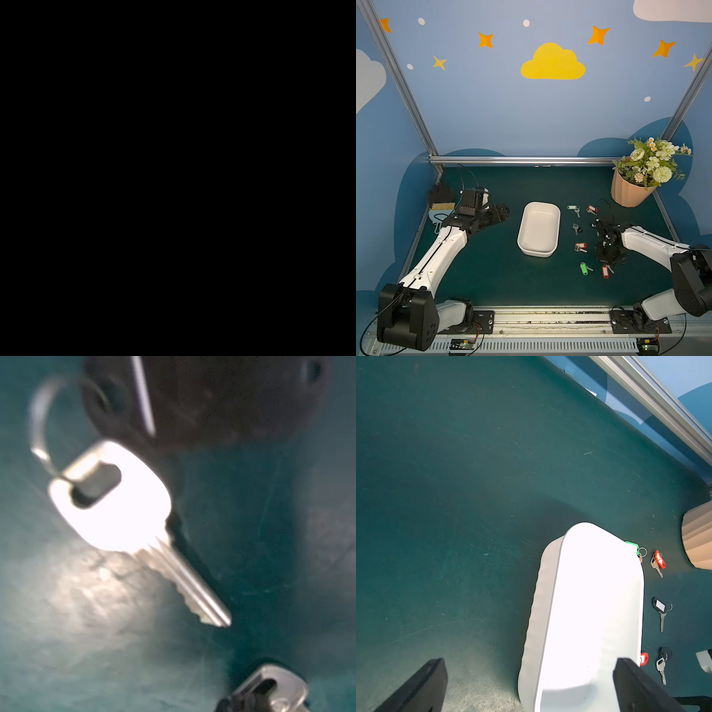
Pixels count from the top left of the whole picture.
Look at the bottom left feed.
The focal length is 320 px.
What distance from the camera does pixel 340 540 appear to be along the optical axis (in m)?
0.078

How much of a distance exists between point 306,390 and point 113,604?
0.071m

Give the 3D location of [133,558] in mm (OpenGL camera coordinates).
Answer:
(-11, -6, -86)

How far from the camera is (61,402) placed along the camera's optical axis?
0.243 feet

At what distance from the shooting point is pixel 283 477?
0.243ft

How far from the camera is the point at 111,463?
7.8 centimetres

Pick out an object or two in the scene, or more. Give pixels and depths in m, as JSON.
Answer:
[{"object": "black-tag key", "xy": [121, 507], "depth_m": 0.080}]

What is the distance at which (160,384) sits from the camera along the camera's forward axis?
0.070 meters

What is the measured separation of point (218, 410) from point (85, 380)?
0.028 m

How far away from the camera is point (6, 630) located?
0.324 ft

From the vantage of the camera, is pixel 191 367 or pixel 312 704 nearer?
pixel 191 367

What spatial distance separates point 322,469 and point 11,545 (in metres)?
0.080

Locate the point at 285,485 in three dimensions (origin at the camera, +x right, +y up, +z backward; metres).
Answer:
(0.027, 0.011, -0.075)

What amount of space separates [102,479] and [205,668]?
6.1 centimetres

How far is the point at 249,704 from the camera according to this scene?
0.089 m

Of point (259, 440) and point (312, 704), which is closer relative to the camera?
point (259, 440)

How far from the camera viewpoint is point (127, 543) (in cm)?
8.3
